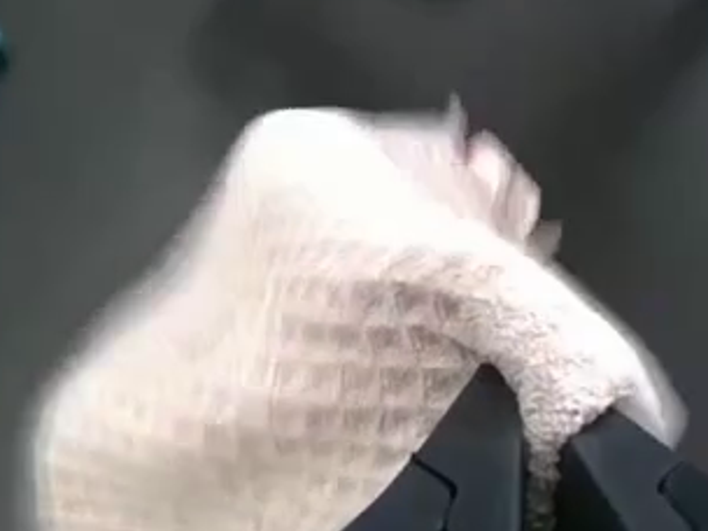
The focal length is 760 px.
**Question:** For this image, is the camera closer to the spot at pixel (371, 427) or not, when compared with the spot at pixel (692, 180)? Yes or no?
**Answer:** yes

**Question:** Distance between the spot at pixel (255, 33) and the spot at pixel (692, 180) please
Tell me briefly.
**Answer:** I'd say 19.0 cm.

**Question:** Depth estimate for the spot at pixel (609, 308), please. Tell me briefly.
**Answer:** Depth: 27.7 cm.

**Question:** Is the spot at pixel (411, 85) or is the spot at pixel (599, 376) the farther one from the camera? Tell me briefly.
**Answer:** The spot at pixel (411, 85) is the more distant one.

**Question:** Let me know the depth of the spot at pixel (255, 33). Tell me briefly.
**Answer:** It's about 29.2 cm away.

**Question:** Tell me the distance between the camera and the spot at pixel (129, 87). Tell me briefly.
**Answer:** Approximately 27.0 cm.

